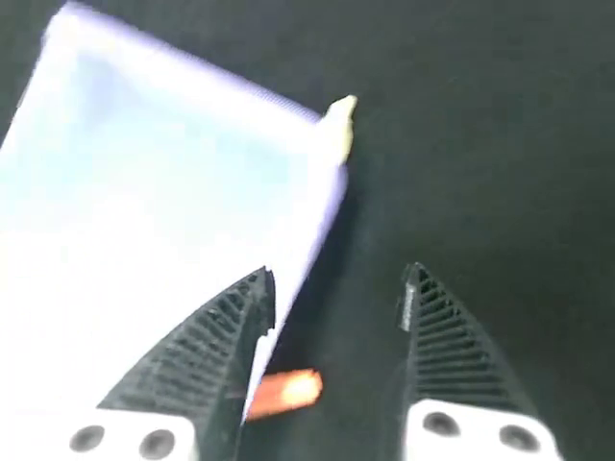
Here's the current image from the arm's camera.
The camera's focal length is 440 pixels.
Distance of the point at 233,49 from the lens?
Answer: Close to 8.3 inches.
distance camera the point at 65,117
Answer: It's about 8.1 inches away.
Depth reading at the point at 87,243?
Answer: It's 7.9 inches away.
what's the real distance the point at 65,117 to the point at 233,49
Answer: My estimate is 3.4 inches.
Distance of the point at 334,230 from the lens?
Answer: 8.1 inches, roughly.
From where this photo was taken, how far away is the point at 340,275?
Answer: 8.0 inches or so.
